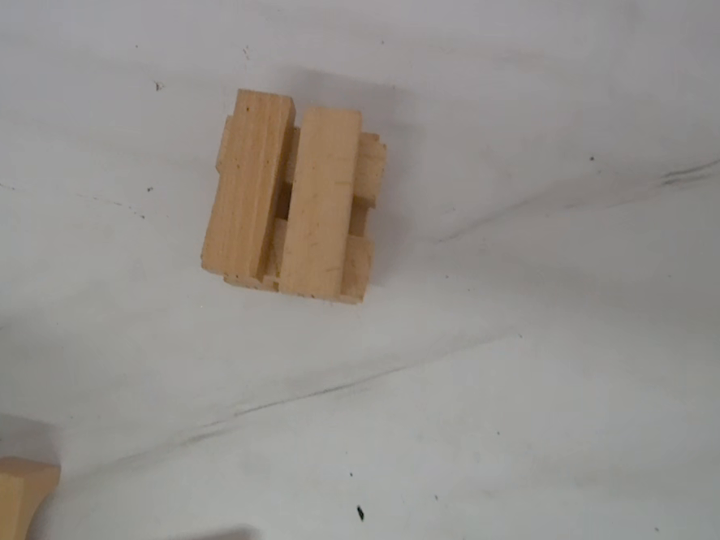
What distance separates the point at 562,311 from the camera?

260 millimeters.

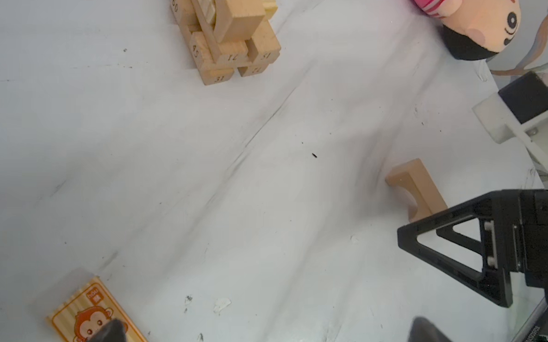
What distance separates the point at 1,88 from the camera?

190 millimeters.

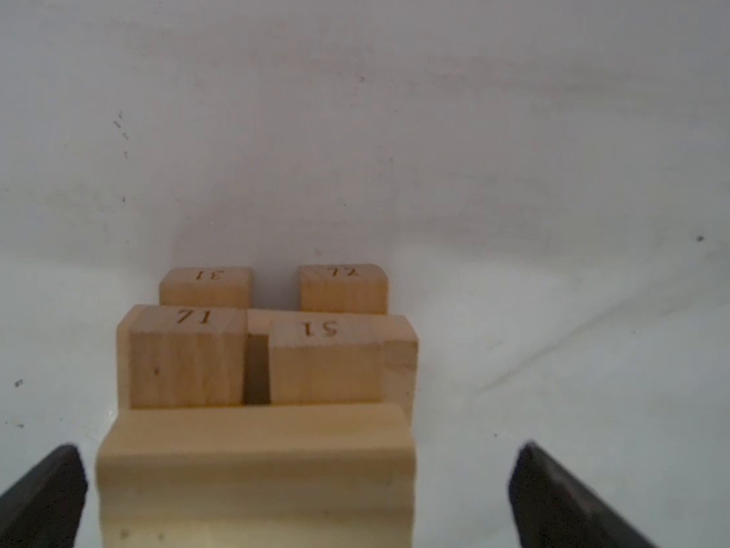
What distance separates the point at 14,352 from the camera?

125 millimeters.

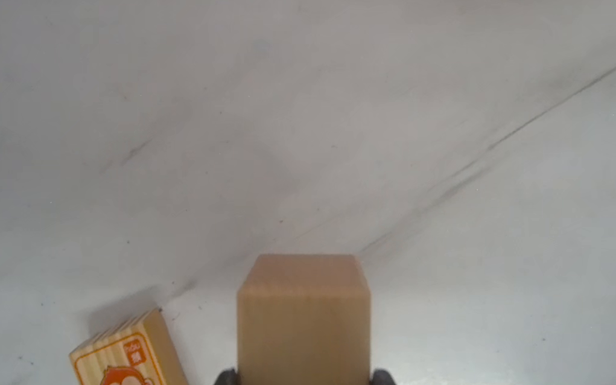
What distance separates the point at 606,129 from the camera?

152 millimeters.

